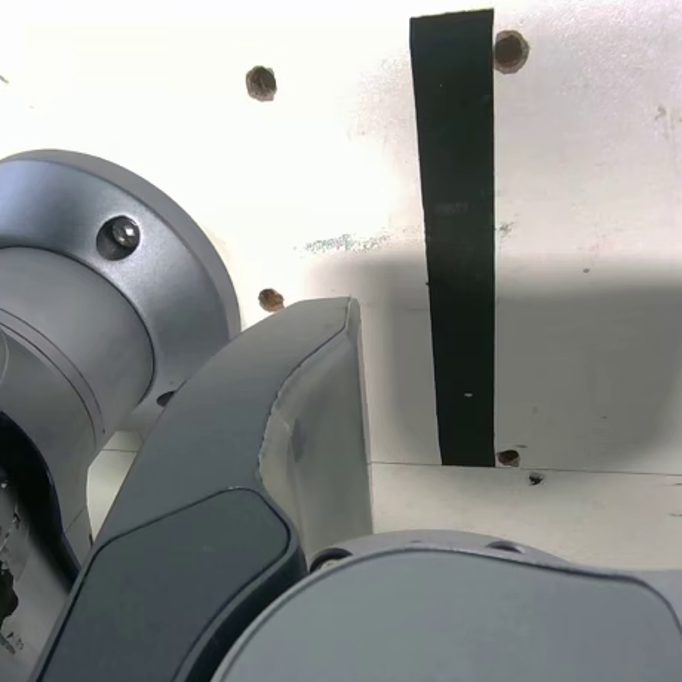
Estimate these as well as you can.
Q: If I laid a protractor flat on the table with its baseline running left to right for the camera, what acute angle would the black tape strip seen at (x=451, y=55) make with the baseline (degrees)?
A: 81°
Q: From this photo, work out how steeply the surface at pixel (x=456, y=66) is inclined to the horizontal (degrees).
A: 0°
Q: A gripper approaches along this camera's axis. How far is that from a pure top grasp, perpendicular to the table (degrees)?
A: 35°
